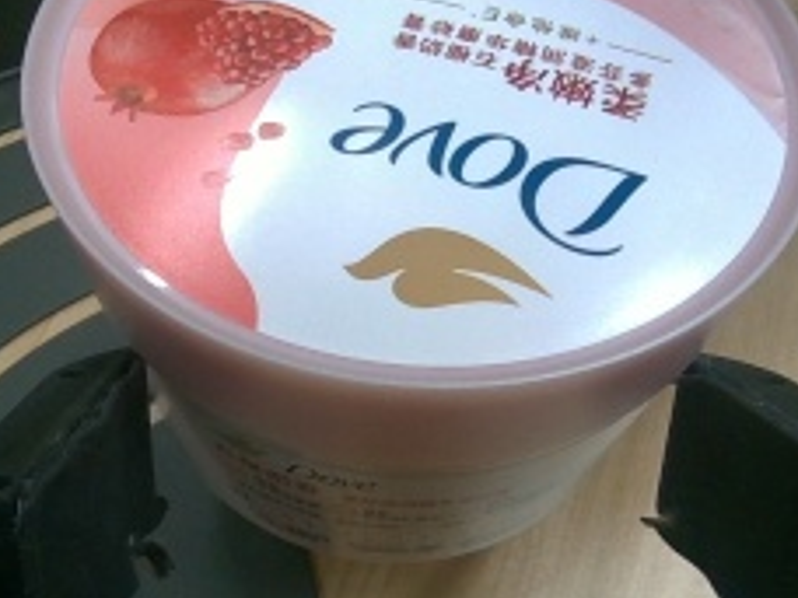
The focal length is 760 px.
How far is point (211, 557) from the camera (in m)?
0.169
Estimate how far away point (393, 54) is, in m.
0.081
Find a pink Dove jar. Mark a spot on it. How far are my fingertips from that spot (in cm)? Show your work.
Where the fingertips would meet: at (404, 425), depth ≈ 11.4 cm
Pink Dove jar: at (428, 176), depth ≈ 7.4 cm
Forward = object depth - fingertip depth = 7.4 - 11.4 = -4.0 cm
Right of the fingertips ≈ -0.1 cm
Down from the fingertips ≈ -2.7 cm
Straight-line distance = sqrt(forward^2 + right^2 + down^2) = sqrt((-4.0)^2 + (-0.1)^2 + (-2.7)^2) = 4.8 cm
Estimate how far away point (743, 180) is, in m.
0.075
